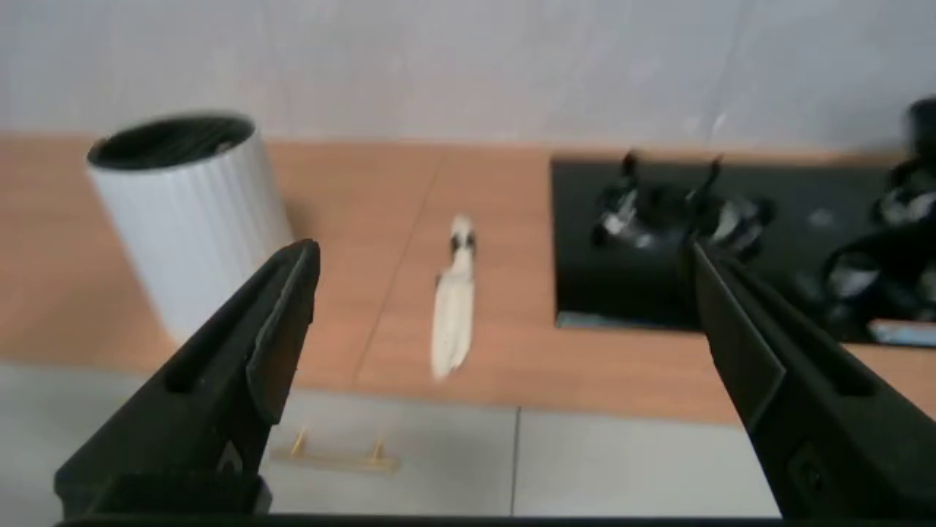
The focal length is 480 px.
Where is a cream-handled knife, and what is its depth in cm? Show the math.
Location: (454, 315)
Edges: (435, 296), (472, 298)
Size in pixels = √((472 - 435)² + (298 - 296)²) = 37 px
Physical size ≈ 4.0 cm
Distance from the camera = focal length · physical size / size in pixels = 480 · 4.0 / 37 = 51.9 cm
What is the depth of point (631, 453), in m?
0.401
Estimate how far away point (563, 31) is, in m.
0.749
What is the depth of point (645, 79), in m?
0.779
